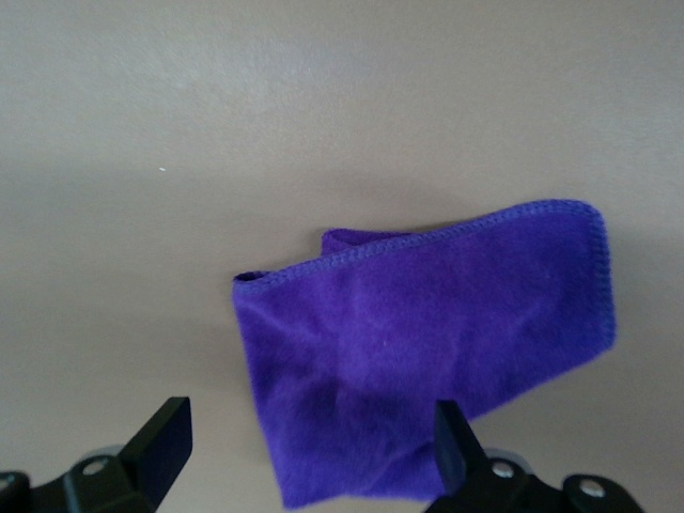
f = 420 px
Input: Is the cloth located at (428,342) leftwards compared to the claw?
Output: no
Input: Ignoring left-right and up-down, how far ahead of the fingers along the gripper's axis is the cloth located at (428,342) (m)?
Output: 0.023 m
